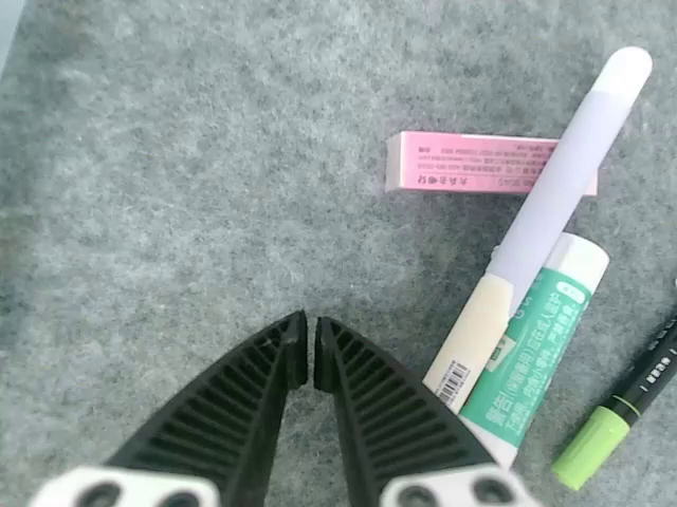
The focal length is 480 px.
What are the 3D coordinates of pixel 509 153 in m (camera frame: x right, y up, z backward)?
(0.045, 0.029, -0.136)

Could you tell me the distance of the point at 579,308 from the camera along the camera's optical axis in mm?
133

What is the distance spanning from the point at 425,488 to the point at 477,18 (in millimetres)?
137

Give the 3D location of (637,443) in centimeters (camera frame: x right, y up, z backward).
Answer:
(9.3, -6.1, -15.4)

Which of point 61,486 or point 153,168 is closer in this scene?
point 61,486

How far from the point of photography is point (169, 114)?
0.13m

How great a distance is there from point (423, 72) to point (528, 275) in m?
0.07

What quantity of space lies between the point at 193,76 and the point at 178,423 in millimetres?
93

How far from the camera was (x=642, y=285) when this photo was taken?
15.8 cm

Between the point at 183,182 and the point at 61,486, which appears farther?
the point at 183,182

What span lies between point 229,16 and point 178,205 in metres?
0.06

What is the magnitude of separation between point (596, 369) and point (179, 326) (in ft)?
0.42

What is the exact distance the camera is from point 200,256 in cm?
13.1

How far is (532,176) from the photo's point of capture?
0.454 feet

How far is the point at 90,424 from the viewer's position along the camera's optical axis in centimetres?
12.4

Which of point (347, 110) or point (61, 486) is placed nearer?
point (61, 486)

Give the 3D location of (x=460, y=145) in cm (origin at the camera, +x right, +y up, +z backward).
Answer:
(3.1, 3.0, -13.2)

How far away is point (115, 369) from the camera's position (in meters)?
0.13

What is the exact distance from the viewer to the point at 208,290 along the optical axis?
5.16 inches

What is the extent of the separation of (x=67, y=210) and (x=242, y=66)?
6.1cm

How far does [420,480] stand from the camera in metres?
0.07
